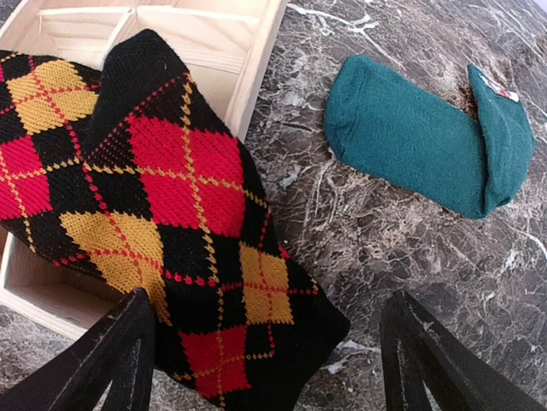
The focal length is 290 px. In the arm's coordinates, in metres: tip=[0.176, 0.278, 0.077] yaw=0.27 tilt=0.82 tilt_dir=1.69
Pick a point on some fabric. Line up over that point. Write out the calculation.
Fabric: at (130, 187)
Where the gripper would land: (260, 302)
Offset right in the picture: about -0.043 m
Offset up in the picture: about 0.035 m
Picture right, in the arm's axes = (cos(yaw), sin(yaw)) = (cos(0.27), sin(0.27)) = (0.964, 0.267)
Picture up, in the arm's axes = (-sin(yaw), cos(yaw)) = (-0.267, 0.964)
Move = offset right * picture right + offset up * picture up = -0.043 * (0.964, 0.267) + 0.035 * (-0.267, 0.964) = (-0.051, 0.022) m
New position = tip + move = (0.176, 0.278) + (-0.051, 0.022) = (0.125, 0.300) m
Length of the move = sqrt((-0.051)^2 + 0.022^2) = 0.056 m
Lined up before the move (within 0.02 m)? 0.056 >= 0.02, so no
